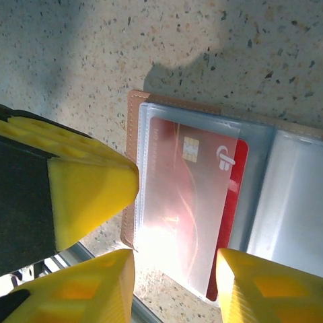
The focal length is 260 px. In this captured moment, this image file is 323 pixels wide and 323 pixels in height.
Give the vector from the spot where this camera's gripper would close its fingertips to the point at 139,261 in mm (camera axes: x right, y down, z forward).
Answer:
(-20, 36, 96)

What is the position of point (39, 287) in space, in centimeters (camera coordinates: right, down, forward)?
(-3.0, 3.1, 6.6)

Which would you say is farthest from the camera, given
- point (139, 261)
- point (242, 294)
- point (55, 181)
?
point (139, 261)

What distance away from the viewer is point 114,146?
178mm

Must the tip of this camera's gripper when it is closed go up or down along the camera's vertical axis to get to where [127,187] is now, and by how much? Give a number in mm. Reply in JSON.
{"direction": "up", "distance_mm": 24}

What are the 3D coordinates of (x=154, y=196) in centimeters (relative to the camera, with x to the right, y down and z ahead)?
(-0.4, 1.9, 14.5)

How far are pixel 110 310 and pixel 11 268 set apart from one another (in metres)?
0.05

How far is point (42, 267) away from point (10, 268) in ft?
0.84

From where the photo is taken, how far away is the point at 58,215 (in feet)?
0.31

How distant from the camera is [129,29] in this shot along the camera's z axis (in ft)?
0.48

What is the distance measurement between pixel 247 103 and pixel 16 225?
0.10 m

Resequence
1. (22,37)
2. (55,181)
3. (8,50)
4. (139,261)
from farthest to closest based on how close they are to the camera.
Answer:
(8,50) > (22,37) > (139,261) > (55,181)

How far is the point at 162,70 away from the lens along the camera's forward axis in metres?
0.14

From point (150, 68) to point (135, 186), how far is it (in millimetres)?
67

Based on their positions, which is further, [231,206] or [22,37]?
[22,37]

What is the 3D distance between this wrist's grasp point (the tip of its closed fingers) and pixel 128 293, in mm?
19

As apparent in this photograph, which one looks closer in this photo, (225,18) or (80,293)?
(80,293)

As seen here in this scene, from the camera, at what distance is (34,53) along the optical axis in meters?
0.22

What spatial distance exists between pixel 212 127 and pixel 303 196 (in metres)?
0.04

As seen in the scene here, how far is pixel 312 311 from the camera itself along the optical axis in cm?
5.6

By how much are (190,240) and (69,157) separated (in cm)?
7.3

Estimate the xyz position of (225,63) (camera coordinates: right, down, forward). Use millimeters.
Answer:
(28, -43, 114)

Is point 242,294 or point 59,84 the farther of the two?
point 59,84

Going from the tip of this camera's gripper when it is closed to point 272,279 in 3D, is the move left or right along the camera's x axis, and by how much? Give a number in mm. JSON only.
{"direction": "right", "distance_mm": 25}

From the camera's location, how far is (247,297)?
0.06 metres

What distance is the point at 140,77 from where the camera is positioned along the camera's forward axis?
0.15 m

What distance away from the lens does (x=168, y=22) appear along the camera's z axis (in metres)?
0.13
